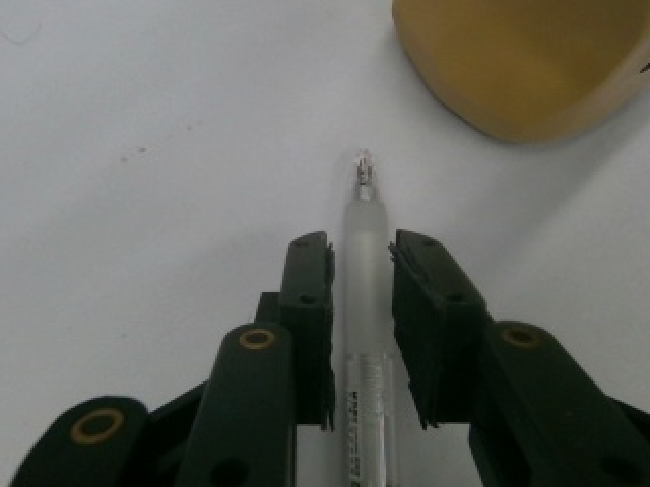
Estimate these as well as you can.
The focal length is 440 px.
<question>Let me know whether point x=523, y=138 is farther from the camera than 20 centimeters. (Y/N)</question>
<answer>N.</answer>
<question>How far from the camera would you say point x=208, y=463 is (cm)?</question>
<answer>4.9 centimeters.</answer>
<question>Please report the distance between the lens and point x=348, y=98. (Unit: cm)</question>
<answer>13.3 centimeters.</answer>
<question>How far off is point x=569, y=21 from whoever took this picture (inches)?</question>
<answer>3.5 inches.</answer>
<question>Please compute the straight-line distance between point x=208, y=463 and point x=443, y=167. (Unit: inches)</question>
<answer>4.1 inches.</answer>
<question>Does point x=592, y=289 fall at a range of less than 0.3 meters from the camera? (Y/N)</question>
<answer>Y.</answer>
